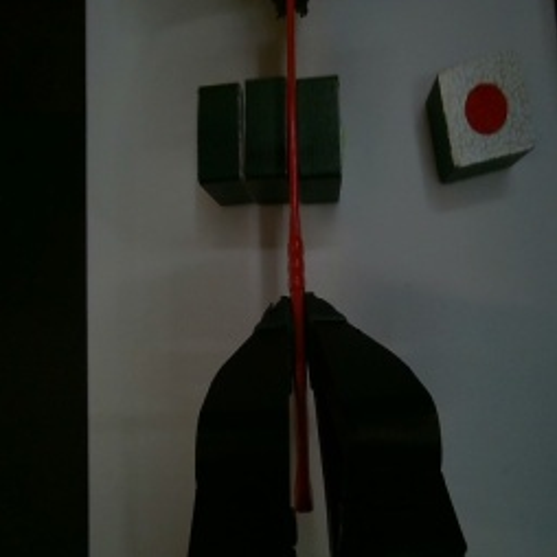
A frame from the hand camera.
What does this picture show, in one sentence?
It shows a black gripper holding a thin red tool above dark green blocks on a pale surface.
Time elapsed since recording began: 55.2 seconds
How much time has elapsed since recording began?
55.2 seconds
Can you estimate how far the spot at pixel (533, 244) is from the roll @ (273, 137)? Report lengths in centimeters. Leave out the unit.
13.1
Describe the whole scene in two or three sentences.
A black two-fingered gripper holds a thin red tool over a pale surface. Beneath the tool are dark green blocks with a narrow gap between them. Another block sits apart on the right, showing a white textured face with a red dot.
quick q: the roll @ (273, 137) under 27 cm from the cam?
yes
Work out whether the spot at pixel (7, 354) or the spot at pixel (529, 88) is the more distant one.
spot at pixel (7, 354)
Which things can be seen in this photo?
A black gripper, a thin red stick-like tool, and dark green blocks, one showing a white face with a red dot, on a pale surface.
